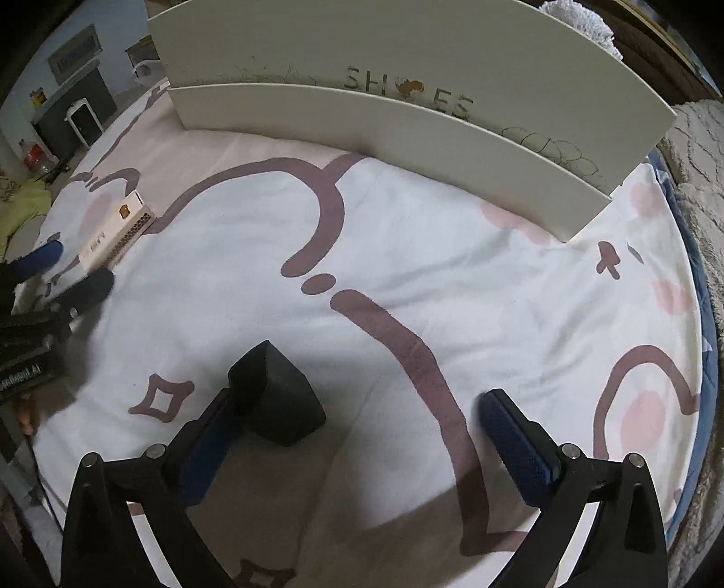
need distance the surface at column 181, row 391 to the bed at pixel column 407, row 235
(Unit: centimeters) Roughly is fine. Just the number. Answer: 12
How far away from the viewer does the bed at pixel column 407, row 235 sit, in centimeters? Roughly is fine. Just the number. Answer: 13
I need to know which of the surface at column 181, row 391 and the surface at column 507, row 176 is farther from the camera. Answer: surface at column 507, row 176
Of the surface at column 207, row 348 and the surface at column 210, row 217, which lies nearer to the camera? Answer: surface at column 207, row 348
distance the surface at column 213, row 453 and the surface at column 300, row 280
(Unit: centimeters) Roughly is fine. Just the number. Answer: 8
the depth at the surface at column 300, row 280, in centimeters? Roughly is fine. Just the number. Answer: 12
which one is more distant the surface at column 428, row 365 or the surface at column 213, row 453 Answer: surface at column 428, row 365
